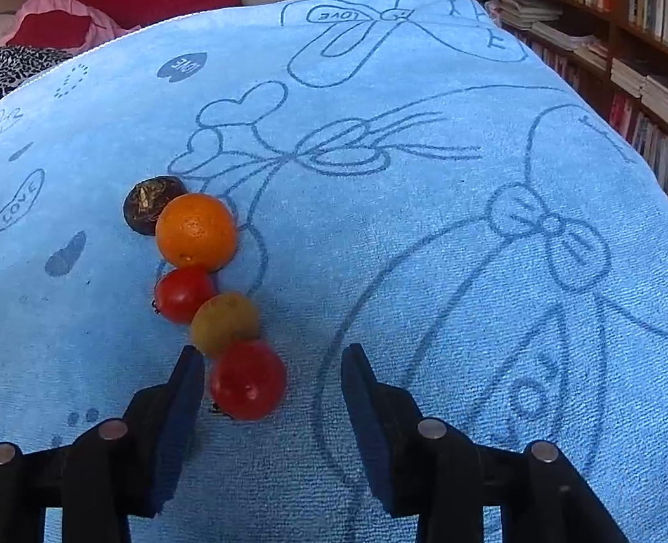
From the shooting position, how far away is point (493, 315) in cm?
15.3

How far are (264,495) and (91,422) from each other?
3.36 inches

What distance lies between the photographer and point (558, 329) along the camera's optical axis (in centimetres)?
14.3

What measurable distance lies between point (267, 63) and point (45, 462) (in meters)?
0.365

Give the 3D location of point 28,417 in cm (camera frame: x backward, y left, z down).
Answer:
(-13.8, 14.5, 7.5)

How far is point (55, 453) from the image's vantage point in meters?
0.064

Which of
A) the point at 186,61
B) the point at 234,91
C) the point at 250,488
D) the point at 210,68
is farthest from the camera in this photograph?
the point at 186,61

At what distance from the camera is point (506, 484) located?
2.72 inches

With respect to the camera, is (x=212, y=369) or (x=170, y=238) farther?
(x=170, y=238)

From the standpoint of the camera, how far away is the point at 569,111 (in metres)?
0.234

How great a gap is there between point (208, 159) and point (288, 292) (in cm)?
12.9

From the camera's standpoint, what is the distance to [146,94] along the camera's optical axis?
0.341 meters

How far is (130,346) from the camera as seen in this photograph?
163mm

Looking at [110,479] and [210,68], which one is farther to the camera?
[210,68]

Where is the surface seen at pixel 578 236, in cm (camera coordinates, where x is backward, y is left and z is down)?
(-16.9, -12.5, -1.5)

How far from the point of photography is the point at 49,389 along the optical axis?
14.9cm

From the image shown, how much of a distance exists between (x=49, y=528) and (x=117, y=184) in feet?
0.758

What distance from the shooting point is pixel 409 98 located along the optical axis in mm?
264

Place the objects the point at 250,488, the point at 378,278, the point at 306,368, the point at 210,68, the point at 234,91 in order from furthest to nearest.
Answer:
the point at 210,68
the point at 234,91
the point at 378,278
the point at 306,368
the point at 250,488

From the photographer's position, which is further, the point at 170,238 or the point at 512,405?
the point at 170,238

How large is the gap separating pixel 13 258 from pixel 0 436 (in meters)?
0.146

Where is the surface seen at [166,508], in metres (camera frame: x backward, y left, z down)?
(-0.114, 0.057, 0.088)

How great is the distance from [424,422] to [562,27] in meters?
2.042
